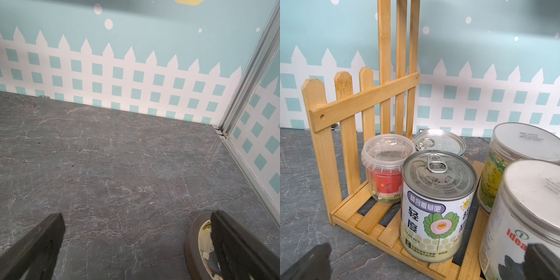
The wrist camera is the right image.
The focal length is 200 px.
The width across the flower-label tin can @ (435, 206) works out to 0.065 m.
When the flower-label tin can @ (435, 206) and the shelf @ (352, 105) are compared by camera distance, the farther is the shelf.
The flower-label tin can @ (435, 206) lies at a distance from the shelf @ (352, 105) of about 0.137 m.
